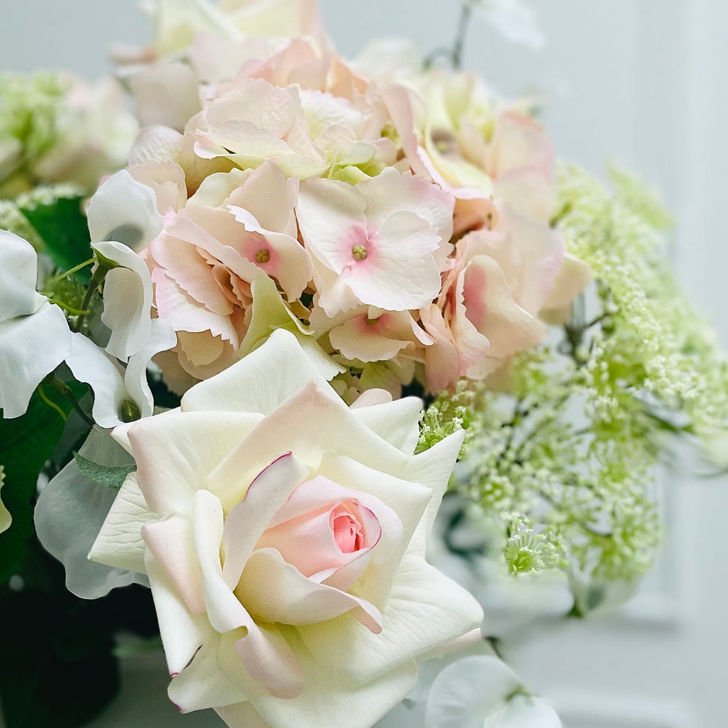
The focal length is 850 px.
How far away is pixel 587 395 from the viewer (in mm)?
421

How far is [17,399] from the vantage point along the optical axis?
0.94 feet

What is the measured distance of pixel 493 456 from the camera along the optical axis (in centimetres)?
40

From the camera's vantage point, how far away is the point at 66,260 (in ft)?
1.46

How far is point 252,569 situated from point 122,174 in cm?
15

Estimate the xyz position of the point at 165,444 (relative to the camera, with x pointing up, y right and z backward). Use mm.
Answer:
(-25, -63, -273)

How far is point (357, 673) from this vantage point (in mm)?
275

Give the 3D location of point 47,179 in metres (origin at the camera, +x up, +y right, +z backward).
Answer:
(0.14, -0.23, -0.64)

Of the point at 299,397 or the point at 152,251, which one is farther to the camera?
the point at 152,251

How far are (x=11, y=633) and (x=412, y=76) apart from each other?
1.26 feet

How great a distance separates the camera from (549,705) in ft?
1.21

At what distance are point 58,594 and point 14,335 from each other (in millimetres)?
243

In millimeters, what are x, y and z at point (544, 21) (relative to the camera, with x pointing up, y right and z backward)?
(357, 188, -865)

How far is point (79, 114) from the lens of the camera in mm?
655

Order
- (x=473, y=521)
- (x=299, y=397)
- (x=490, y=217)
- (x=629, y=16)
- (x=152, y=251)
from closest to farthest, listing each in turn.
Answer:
(x=299, y=397)
(x=152, y=251)
(x=490, y=217)
(x=473, y=521)
(x=629, y=16)

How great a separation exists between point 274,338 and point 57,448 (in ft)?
0.51

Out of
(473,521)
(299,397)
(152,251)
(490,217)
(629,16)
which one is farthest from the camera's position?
(629,16)

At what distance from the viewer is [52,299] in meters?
0.35

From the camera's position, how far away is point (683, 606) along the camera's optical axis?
0.87 meters

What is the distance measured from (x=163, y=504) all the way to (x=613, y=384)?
24cm

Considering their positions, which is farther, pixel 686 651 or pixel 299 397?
pixel 686 651

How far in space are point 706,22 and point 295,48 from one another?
0.62 meters

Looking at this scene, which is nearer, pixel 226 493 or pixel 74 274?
pixel 226 493
